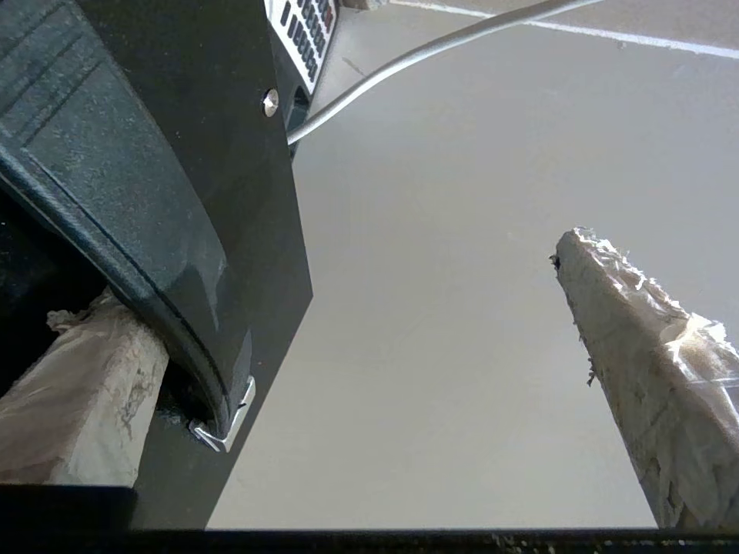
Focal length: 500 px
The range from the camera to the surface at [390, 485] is 451 millimeters.
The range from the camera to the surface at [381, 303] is 456 millimeters.
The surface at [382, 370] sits 455 millimeters from the camera.
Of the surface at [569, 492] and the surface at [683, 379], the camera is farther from the surface at [569, 492].
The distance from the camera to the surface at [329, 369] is 465 millimeters.
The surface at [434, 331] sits 446 millimeters from the camera.
